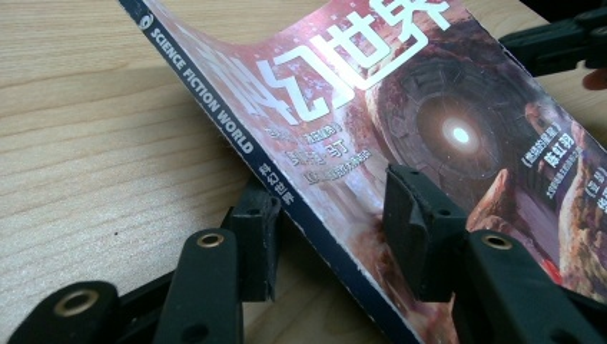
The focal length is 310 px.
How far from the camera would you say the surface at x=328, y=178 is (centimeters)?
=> 10.0 cm
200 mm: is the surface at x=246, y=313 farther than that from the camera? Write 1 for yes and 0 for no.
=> 0
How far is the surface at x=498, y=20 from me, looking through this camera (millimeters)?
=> 316 mm
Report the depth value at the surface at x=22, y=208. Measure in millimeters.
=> 89 mm
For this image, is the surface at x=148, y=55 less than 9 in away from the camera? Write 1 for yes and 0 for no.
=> 1
